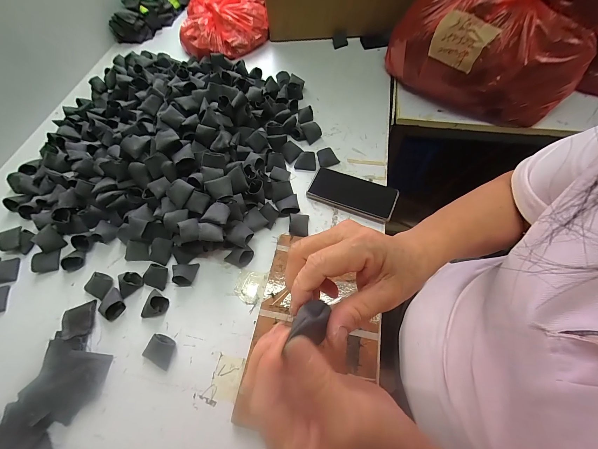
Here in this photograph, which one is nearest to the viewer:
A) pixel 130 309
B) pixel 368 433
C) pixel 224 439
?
pixel 368 433

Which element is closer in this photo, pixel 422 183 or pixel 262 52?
pixel 262 52

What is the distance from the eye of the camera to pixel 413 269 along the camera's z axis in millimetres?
187

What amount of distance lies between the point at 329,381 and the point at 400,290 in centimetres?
7.7

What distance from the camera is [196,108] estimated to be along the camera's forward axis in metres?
0.529

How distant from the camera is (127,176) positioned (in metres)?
0.503

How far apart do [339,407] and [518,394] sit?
0.561ft

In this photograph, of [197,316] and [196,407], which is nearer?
[196,407]

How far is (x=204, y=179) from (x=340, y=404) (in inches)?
16.05

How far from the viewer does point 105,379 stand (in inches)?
14.60

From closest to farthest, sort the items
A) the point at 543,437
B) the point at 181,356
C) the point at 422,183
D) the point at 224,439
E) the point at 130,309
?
the point at 543,437, the point at 224,439, the point at 181,356, the point at 130,309, the point at 422,183

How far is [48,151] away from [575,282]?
88.8 cm

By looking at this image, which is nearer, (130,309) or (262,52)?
(130,309)

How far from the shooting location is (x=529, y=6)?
0.434 metres

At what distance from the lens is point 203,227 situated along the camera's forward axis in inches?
15.80

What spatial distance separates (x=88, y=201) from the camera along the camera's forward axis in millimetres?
500

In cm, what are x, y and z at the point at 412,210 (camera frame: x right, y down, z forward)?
(48.0, -5.9, 108.8)

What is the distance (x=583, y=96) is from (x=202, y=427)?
979 mm

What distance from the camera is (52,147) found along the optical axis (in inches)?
23.42

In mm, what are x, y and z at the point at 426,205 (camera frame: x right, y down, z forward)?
(534, -81, 1072)

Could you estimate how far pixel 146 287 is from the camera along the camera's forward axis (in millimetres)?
435

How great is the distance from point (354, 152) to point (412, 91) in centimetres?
22.5

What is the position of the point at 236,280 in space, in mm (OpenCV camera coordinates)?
(-105, 95, 433)
